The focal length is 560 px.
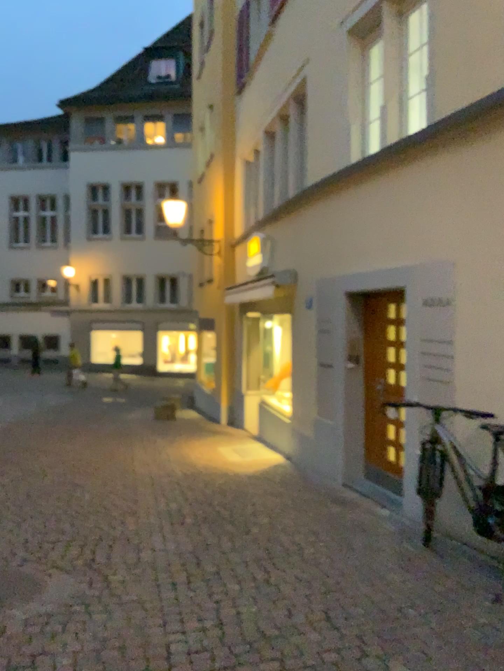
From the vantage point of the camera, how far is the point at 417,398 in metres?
4.77

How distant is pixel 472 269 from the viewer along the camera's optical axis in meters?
4.14

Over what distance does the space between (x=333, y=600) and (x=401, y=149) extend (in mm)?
3689

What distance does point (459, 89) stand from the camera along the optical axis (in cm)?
427

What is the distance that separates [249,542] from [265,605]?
3.46 ft

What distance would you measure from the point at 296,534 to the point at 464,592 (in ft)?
4.65

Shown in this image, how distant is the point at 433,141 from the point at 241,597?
146 inches

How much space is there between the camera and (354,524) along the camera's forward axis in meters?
4.66

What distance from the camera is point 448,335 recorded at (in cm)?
444

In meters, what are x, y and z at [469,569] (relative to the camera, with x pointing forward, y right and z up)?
(3.67, 1.43, -1.57)

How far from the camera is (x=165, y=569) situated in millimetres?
3756

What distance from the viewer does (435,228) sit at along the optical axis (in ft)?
14.9

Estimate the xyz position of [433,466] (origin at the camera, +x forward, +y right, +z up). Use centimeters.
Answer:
(409, 132, -101)

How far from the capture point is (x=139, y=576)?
11.9 feet

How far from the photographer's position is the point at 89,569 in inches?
146

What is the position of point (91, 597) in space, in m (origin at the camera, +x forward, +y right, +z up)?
(3.28, -0.92, -1.57)
